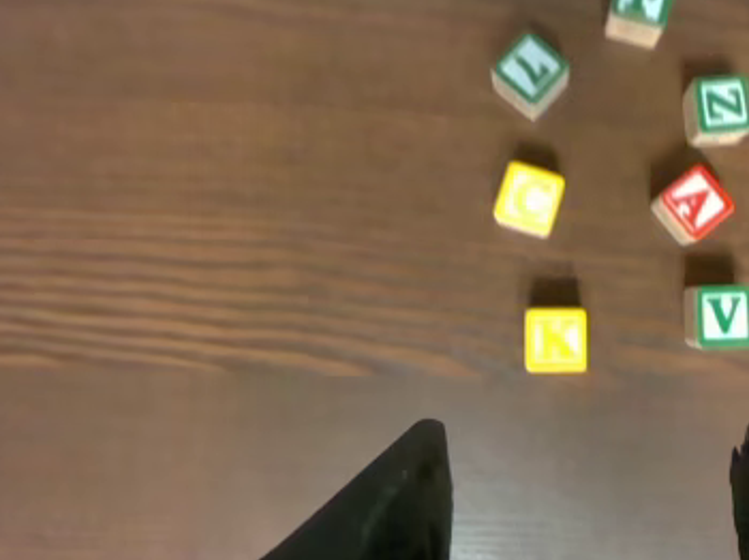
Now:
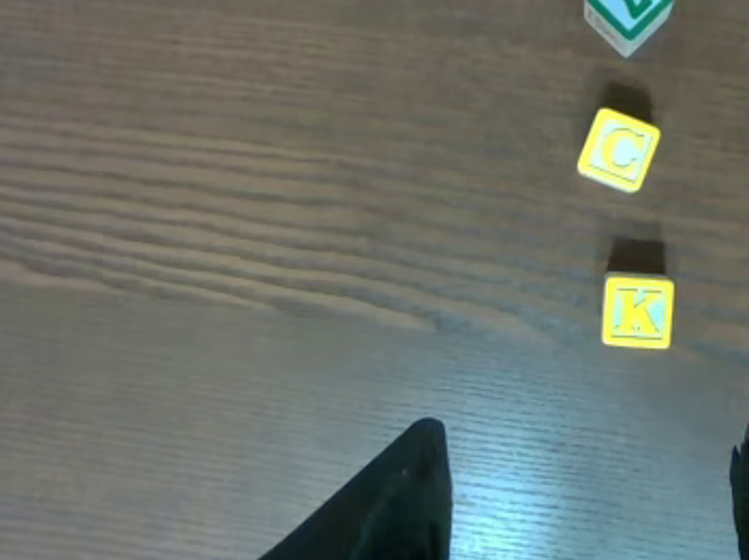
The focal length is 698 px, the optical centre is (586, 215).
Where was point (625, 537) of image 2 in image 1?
[562, 556]
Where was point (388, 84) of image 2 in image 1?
[320, 156]
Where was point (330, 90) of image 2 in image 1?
[267, 164]
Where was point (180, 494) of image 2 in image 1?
[127, 559]
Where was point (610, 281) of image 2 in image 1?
[530, 314]
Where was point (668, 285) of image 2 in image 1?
[581, 313]
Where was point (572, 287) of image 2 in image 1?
[497, 325]
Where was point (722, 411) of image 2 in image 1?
[640, 428]
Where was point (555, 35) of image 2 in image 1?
[469, 105]
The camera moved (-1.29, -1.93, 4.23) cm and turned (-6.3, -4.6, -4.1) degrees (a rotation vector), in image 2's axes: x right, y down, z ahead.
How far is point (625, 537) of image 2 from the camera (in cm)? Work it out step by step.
Match in image 1: (562, 556)
Lens distortion: small
With the camera's turn undone = (562, 556) rotated by (6.3, 4.6, 4.1) degrees = (597, 465)
Disparity in y = 465 - 537 = -72 px
Pixels from centre = 465 - 215 = 250 px
Depth = (focal length * move down - pixels from centre * move ahead) / disparity = (698 * (-1.93) - 250 * 4.23) / (-72) = (-1347.14 - 1057.5) / (-72) = -2404.64 / (-72) = 33.4 cm
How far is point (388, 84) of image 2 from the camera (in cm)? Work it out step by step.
Match in image 1: (320, 156)
Lens distortion: small
With the camera's turn undone = (320, 156) rotated by (6.3, 4.6, 4.1) degrees = (386, 63)
Disparity in y = 63 - 84 = -21 px
Pixels from centre = 63 - 215 = -152 px
Depth = (focal length * move down - pixels from centre * move ahead) / disparity = (698 * (-1.93) - (-152) * 4.23) / (-21) = (-1347.14 - (-642.96)) / (-21) = -704.18 / (-21) = 33.5 cm
